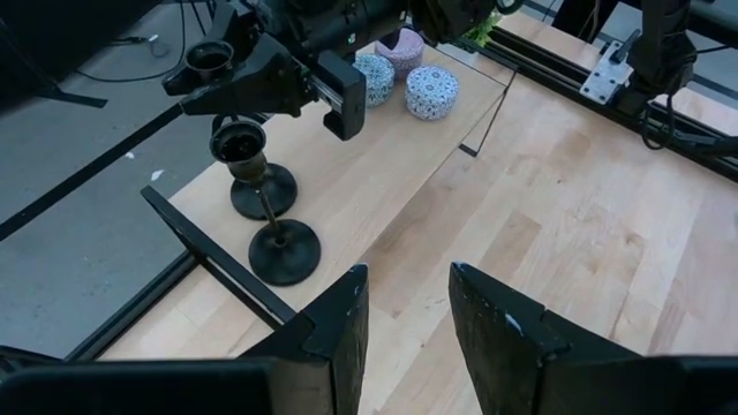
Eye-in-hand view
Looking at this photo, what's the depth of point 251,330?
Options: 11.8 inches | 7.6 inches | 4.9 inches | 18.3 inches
18.3 inches
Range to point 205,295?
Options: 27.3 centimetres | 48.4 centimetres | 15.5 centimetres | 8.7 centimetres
48.4 centimetres
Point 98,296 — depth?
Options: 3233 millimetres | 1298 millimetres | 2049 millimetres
1298 millimetres
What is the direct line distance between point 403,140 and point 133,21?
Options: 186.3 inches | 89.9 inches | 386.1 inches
89.9 inches
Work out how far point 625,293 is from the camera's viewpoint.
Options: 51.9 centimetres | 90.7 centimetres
51.9 centimetres
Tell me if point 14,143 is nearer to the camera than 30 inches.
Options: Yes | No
No
